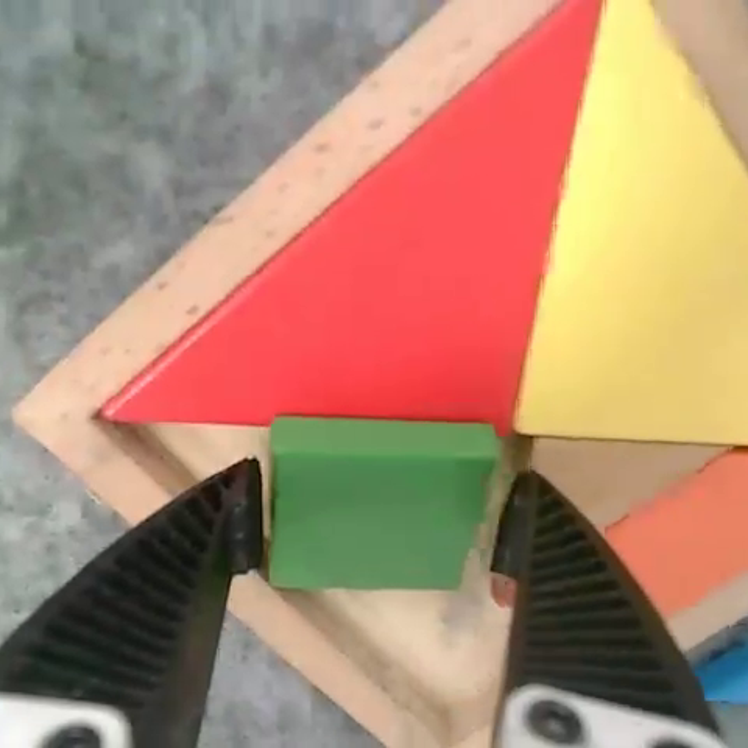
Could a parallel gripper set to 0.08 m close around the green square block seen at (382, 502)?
Yes.
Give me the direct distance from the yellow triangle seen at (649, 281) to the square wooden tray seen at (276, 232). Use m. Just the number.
0.057
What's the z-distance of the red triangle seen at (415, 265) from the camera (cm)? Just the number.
10.8
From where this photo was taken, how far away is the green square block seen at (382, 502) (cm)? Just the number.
11.8
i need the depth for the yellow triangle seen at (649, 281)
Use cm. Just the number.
10.9
